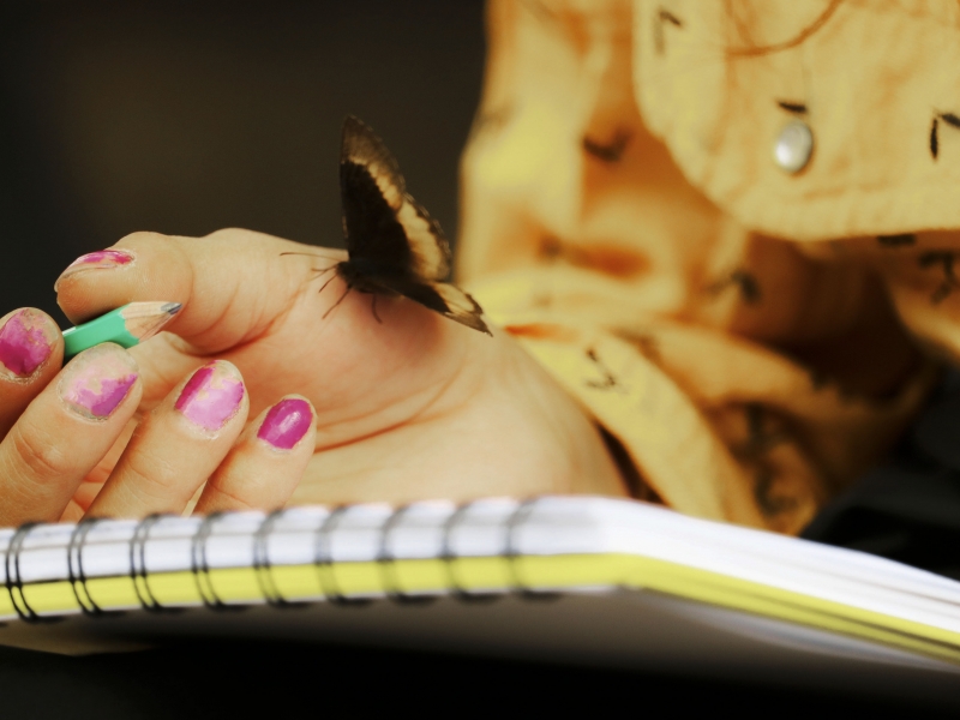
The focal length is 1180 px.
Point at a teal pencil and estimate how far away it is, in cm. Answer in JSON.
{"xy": [120, 327], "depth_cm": 22.7}
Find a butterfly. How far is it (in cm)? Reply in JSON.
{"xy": [393, 233], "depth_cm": 24.8}
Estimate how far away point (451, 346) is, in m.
0.293
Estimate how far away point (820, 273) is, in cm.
35.5
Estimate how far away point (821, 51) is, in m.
0.282
